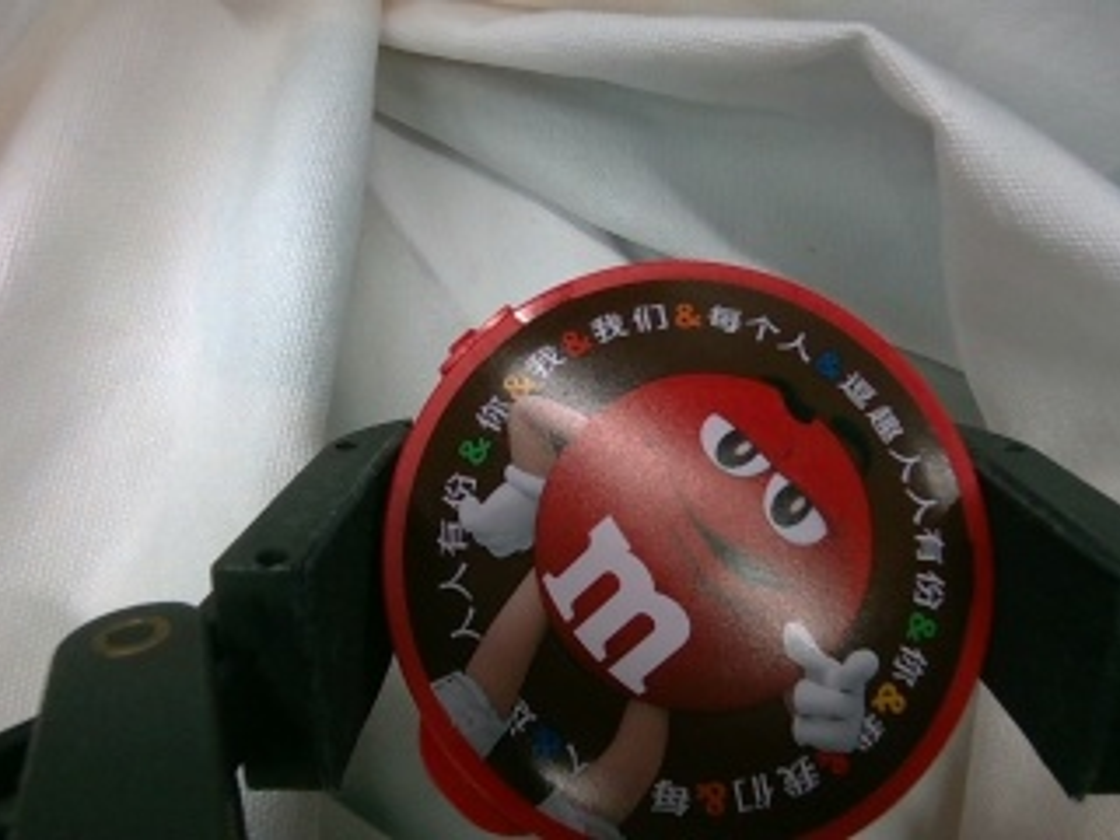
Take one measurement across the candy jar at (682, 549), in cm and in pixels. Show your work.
True size ≈ 5.5 cm
Opposite edges: (386, 549), (988, 549)
Size in the image = 988 − 386 = 602 px
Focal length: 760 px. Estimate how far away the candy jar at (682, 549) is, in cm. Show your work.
Distance from the camera = focal length × true size / size in the image = 760 × 5.5 / 602 = 6.9 cm
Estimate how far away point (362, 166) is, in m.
0.132
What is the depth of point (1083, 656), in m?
0.066
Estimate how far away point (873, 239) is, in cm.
13.5
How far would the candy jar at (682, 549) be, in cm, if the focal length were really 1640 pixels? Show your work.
Distance from the camera = focal length × true size / size in the image = 1640 × 5.5 / 602 = 15.0 cm
